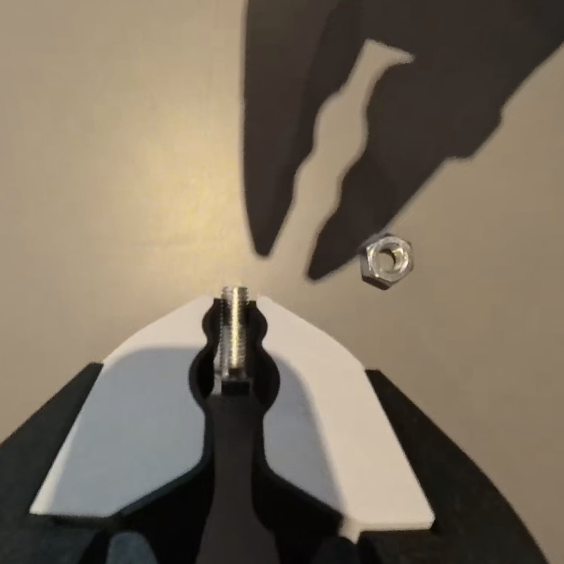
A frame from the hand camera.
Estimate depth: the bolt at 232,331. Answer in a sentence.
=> The distance from the camera to the bolt at 232,331 comes out to 135 millimetres.
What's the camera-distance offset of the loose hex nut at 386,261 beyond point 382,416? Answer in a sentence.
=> Compared with point 382,416, the loose hex nut at 386,261 is farther from the lens by 76 millimetres.
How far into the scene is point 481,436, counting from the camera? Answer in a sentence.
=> From the lens, point 481,436 is about 162 millimetres away.
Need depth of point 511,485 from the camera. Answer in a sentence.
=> The estimated depth of point 511,485 from the camera is 163 millimetres.
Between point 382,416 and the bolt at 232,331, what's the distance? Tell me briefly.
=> Straight-line distance, point 382,416 to the bolt at 232,331: 66 millimetres.
